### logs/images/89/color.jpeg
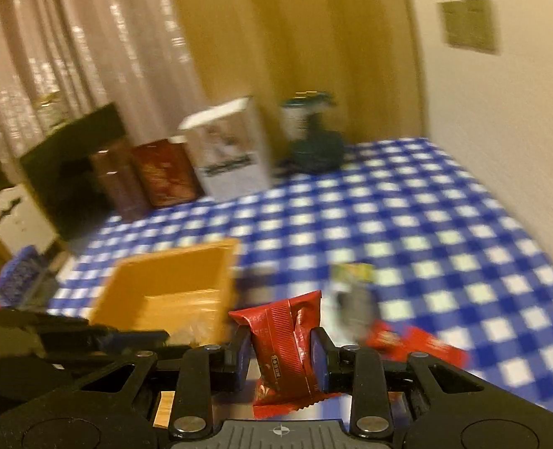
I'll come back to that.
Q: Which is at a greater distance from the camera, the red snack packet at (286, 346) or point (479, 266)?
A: Point (479, 266).
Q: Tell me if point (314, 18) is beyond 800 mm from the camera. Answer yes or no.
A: No.
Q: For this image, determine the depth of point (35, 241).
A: Around 1231 mm.
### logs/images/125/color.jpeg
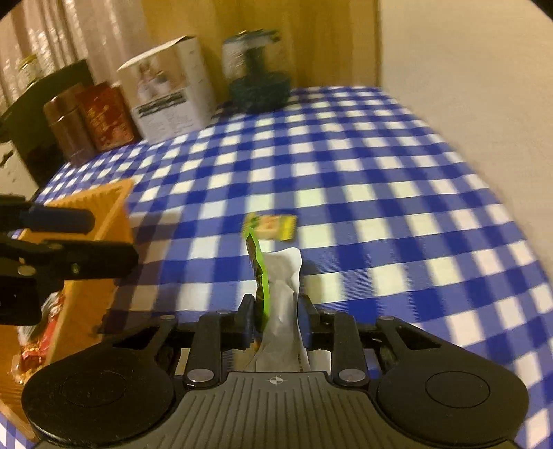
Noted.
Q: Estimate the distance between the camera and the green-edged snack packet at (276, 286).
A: Around 143 mm.
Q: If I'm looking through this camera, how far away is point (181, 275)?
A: Around 231 mm.
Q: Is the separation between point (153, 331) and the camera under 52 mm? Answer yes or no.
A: No.
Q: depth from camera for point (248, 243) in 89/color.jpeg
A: Around 513 mm.
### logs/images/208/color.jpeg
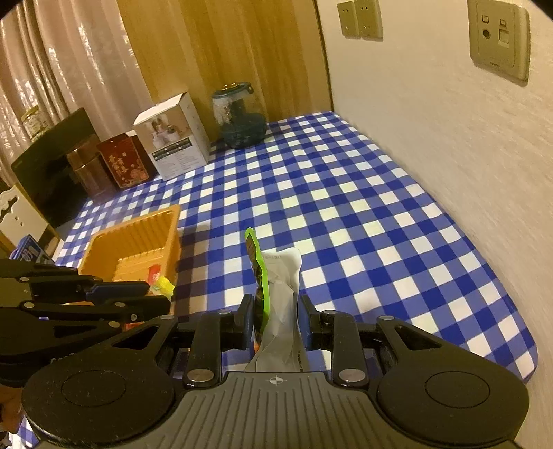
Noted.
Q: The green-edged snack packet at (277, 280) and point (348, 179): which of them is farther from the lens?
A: Point (348, 179).
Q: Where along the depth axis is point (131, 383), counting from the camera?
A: Around 47 mm.
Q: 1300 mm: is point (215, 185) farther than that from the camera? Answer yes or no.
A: No.
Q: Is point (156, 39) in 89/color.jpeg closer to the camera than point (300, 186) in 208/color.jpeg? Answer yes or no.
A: No.
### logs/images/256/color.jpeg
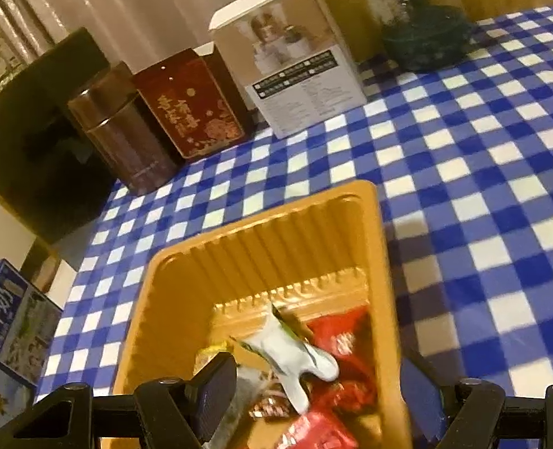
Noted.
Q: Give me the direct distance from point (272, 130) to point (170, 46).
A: Around 1068 mm.
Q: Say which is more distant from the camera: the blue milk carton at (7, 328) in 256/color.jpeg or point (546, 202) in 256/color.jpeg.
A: The blue milk carton at (7, 328) in 256/color.jpeg.
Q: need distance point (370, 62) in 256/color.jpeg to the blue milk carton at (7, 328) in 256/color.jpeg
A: Around 906 mm.
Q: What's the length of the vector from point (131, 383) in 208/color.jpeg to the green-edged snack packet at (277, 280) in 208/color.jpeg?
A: Around 104 mm.
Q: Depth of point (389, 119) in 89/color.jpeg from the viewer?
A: Around 696 mm.
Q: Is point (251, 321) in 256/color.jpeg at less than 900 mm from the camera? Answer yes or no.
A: Yes.
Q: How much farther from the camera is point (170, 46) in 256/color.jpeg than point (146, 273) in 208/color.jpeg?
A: 1029 mm.
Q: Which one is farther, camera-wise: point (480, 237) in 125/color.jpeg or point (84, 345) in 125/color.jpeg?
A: Point (480, 237) in 125/color.jpeg.
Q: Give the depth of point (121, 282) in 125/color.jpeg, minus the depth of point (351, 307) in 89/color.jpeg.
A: -65 mm.
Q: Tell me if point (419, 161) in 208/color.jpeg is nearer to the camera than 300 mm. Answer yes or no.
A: No.
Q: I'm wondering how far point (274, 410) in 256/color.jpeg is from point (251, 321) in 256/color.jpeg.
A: Around 105 mm.
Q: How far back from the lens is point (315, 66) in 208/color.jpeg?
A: Around 620 mm.
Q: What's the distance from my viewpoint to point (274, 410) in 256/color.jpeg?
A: Around 268 mm.
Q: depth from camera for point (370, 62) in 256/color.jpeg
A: Around 620 mm.
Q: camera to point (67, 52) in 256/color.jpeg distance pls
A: Around 814 mm.
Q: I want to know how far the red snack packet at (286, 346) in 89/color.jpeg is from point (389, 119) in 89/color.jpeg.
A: Around 696 mm.
